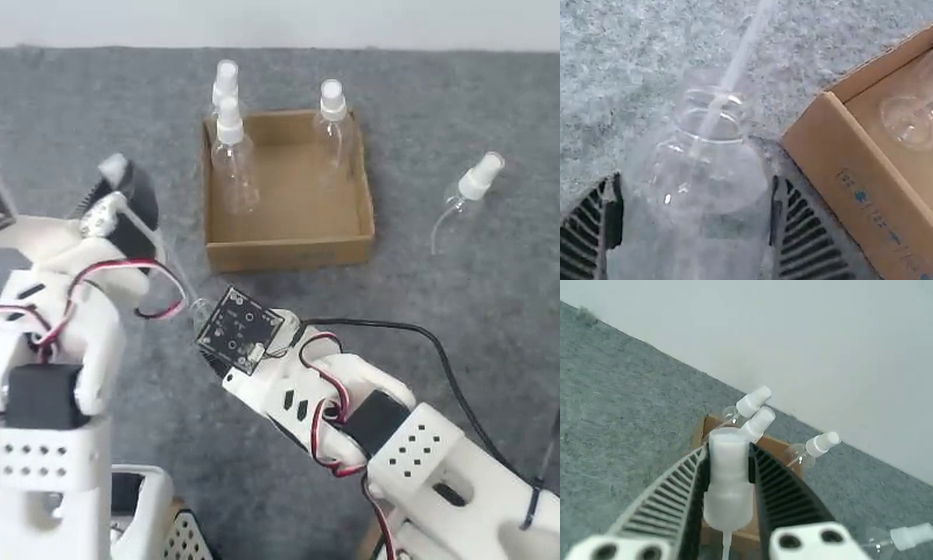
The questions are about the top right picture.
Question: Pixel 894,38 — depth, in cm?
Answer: 32.2 centimeters.

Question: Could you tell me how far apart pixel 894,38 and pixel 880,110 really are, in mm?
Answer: 65 millimeters.

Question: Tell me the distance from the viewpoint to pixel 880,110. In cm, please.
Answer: 28.7 centimeters.

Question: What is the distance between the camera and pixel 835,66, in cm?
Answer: 29.4 centimeters.

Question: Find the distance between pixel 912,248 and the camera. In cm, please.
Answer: 21.6 centimeters.

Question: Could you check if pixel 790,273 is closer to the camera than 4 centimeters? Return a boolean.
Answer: False

